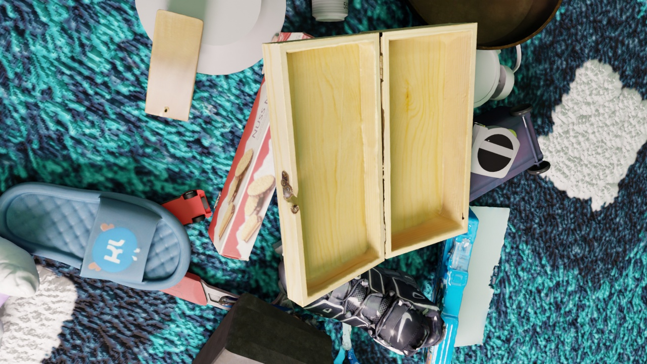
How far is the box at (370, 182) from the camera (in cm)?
48.7
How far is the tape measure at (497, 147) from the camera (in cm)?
57.9
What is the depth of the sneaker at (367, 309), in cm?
59.2
